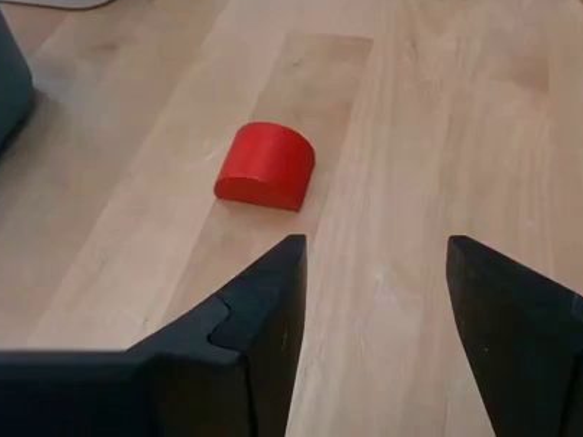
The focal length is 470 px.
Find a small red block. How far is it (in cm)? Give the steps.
Pixel: (267, 165)
Opposite edges: (227, 155), (308, 179)
Size in the image = √((308 − 227)² + (179 − 155)²) = 84 px
Actual size ≈ 3.6 cm
Distance = focal length × actual size ÷ size in the image = 470 × 3.6 ÷ 84 = 20.1 cm
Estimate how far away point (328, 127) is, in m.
0.224
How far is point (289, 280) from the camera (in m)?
0.086
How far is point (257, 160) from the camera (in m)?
0.191
